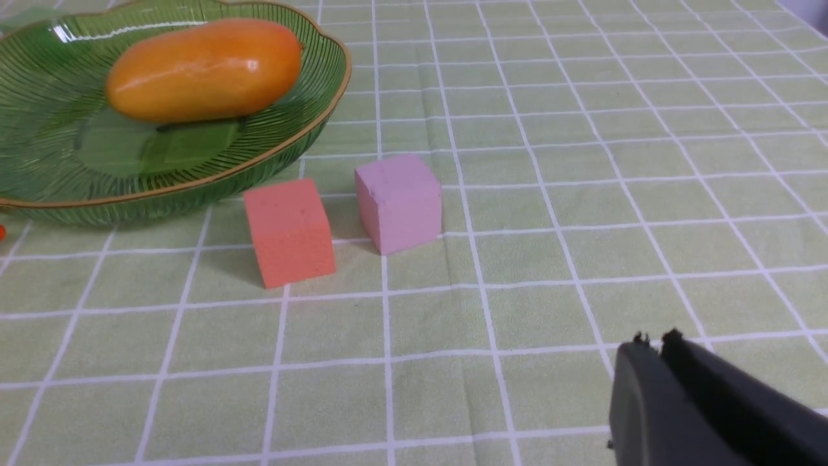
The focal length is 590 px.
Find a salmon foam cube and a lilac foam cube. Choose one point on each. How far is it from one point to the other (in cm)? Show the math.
Salmon foam cube: pixel (289, 230), depth ≈ 27.0 cm
Lilac foam cube: pixel (399, 201), depth ≈ 28.7 cm
Difference in the image plane ≈ 5.2 cm
Depth difference = 28.7 - 27.0 = 1.7 cm
Straight-line distance = sqrt(difference in the image plane^2 + depth difference^2) = sqrt(5.2^2 + 1.7^2) = 5.5 cm
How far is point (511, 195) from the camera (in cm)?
34.3
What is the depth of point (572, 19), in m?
0.515
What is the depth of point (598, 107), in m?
0.413
